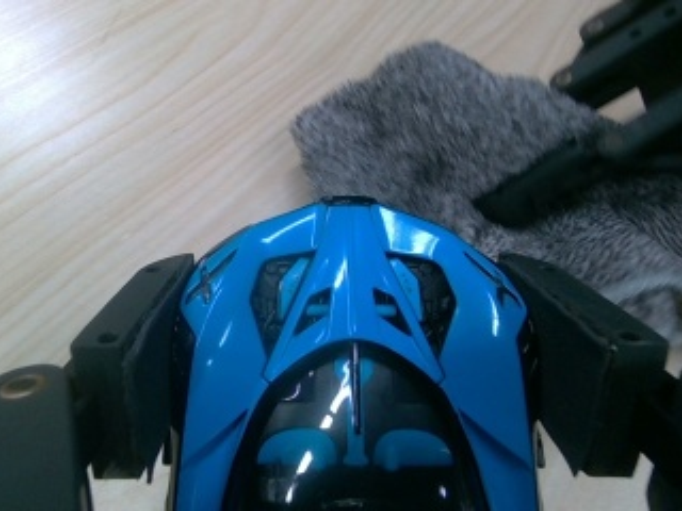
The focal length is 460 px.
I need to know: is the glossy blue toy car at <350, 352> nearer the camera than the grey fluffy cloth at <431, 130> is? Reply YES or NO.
YES.

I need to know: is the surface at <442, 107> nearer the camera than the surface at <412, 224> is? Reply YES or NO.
NO.

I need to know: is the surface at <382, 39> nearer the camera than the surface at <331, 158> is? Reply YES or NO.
NO.

